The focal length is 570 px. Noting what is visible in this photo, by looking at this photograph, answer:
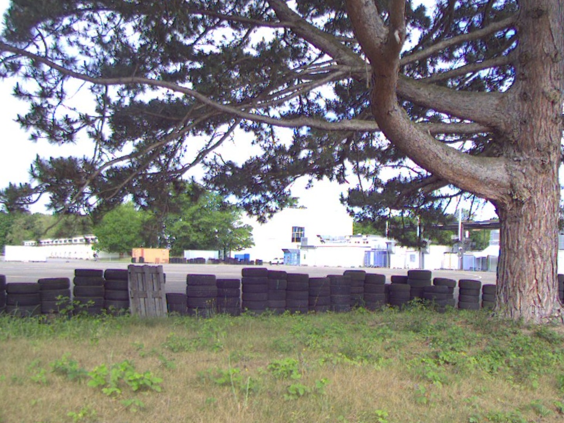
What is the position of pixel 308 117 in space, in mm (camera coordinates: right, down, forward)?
(414, -1482, 9615)

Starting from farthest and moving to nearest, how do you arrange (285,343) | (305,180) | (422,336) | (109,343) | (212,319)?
(305,180)
(212,319)
(422,336)
(285,343)
(109,343)

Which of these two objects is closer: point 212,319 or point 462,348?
point 462,348

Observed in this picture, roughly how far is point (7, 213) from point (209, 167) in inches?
167

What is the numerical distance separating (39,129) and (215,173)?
410 cm

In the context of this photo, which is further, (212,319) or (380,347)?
(212,319)

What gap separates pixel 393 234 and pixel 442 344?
9911 mm

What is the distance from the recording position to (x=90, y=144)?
8702 millimetres

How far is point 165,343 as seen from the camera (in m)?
7.07

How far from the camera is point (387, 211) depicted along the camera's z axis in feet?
54.2

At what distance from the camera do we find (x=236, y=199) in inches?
549

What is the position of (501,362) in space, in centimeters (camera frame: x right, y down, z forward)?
(260, 173, 687)

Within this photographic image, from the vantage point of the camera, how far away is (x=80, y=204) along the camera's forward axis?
30.3 feet

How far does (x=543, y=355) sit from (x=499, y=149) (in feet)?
13.1

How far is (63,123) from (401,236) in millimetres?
11048

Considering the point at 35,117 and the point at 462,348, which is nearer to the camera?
the point at 462,348

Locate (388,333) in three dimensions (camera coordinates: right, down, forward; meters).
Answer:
(1.57, 1.75, 8.56)

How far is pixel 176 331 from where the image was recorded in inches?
295

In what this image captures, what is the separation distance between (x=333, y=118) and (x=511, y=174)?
3033 millimetres

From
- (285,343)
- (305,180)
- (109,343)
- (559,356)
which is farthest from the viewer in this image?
(305,180)

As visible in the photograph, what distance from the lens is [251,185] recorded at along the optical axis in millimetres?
14540

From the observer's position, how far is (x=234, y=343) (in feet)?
24.1

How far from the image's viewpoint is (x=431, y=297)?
1394cm
